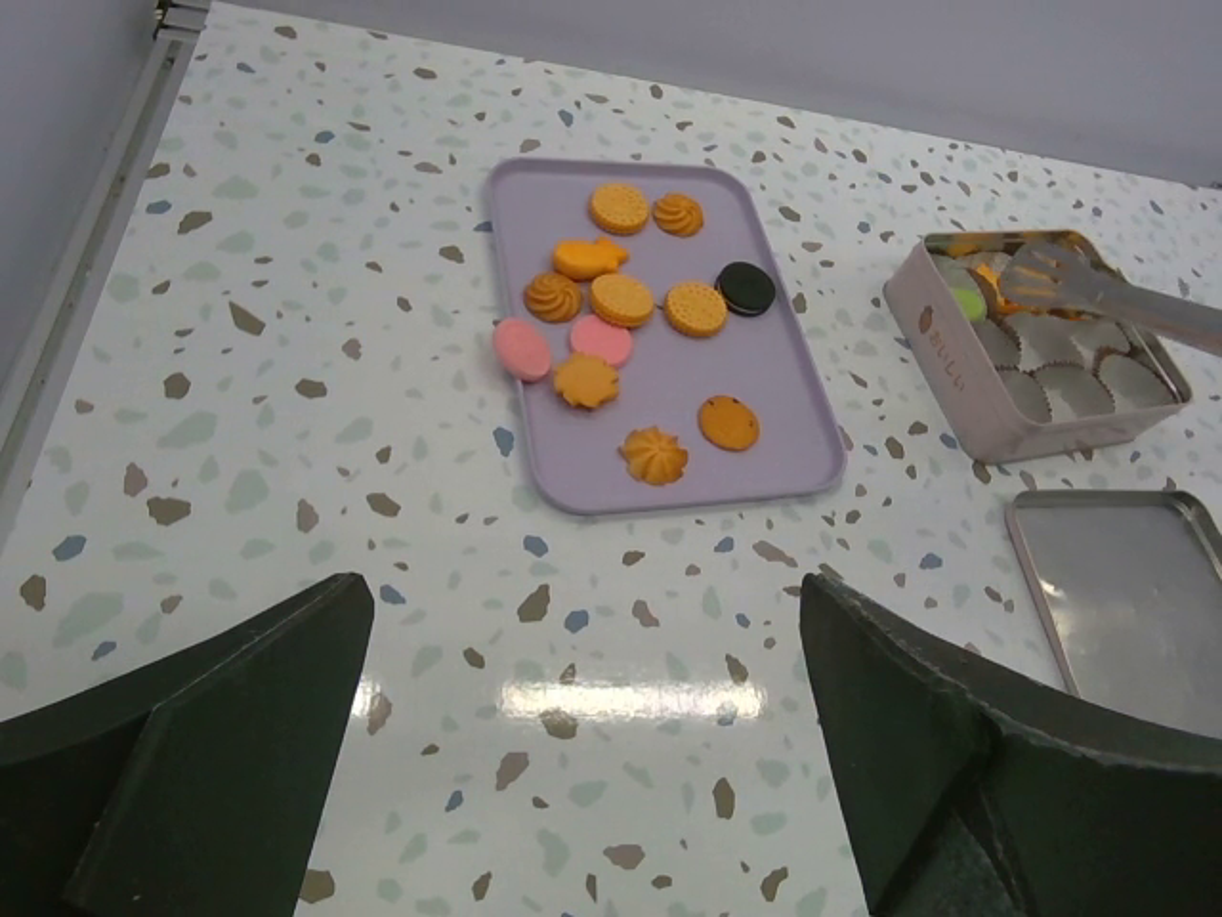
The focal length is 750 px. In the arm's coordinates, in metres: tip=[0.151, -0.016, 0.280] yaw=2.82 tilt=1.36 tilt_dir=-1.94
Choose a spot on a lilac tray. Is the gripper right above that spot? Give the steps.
Lilac tray: at (757, 362)
Spot straight below the gripper: (491, 768)
Gap right in the picture ~ 0.170 m
Gap up in the picture ~ 0.286 m
Picture right, in the arm's axes = (cos(yaw), sin(yaw)) = (cos(2.82), sin(2.82)) = (-0.949, 0.316)
Picture up, in the arm's axes = (-sin(yaw), cos(yaw)) = (-0.316, -0.949)
Move = gap right * picture right + gap up * picture up = 0.170 * (-0.949, 0.316) + 0.286 * (-0.316, -0.949) = (-0.252, -0.218) m
Goal = tip + move = (0.151, -0.016) + (-0.252, -0.218) = (-0.101, -0.234) m
Length of the move = sqrt((-0.252)**2 + (-0.218)**2) = 0.333 m
Lined up (within 0.02 m)? 0.333 >= 0.02, so no
